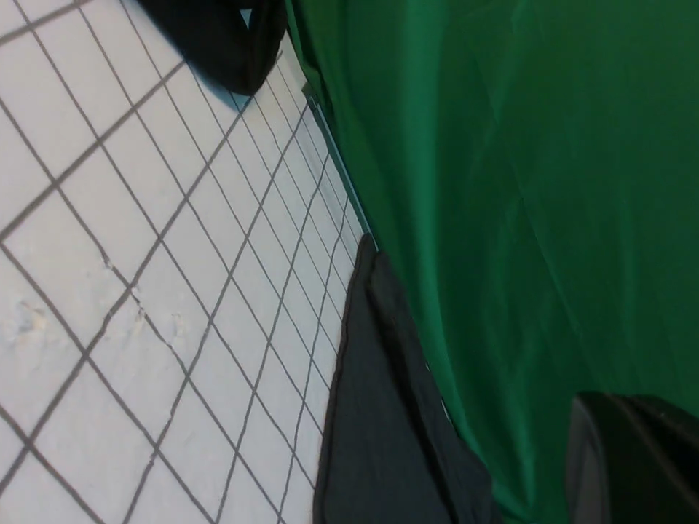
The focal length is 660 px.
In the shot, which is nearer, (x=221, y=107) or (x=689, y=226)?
(x=221, y=107)

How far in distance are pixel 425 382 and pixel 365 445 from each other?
0.21 meters

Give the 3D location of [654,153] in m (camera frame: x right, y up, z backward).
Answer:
(0.303, 0.108, -0.643)

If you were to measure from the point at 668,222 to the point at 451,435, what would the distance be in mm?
331

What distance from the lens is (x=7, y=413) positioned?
20.1 cm

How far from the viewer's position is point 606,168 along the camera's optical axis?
2.156ft

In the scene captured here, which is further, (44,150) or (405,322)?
(405,322)

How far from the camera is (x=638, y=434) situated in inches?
3.87

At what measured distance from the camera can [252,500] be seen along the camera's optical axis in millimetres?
328

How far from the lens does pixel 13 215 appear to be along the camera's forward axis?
22.7 centimetres

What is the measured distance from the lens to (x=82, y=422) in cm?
23.0

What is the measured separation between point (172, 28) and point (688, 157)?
0.51 metres

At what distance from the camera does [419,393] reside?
2.087 feet

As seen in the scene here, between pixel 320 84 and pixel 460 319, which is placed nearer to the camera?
pixel 320 84

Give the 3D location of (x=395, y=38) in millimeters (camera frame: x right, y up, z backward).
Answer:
(42, 201, -595)

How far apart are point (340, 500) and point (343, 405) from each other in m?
0.07

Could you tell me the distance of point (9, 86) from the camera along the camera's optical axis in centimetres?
24.3

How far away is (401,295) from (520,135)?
0.20 metres

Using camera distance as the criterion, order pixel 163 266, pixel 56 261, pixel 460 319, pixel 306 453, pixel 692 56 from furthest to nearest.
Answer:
1. pixel 460 319
2. pixel 692 56
3. pixel 306 453
4. pixel 163 266
5. pixel 56 261

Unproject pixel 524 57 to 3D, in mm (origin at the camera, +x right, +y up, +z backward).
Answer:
(165, 192, -617)

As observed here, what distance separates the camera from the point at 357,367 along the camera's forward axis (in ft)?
1.69

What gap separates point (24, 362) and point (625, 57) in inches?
22.64

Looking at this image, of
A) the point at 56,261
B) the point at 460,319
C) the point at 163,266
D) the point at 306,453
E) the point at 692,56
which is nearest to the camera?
the point at 56,261
